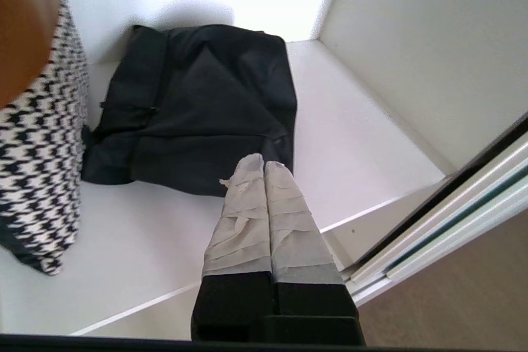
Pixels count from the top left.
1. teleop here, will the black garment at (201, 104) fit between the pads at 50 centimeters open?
yep
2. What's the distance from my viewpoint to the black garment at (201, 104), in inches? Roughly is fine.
roughly 19 inches
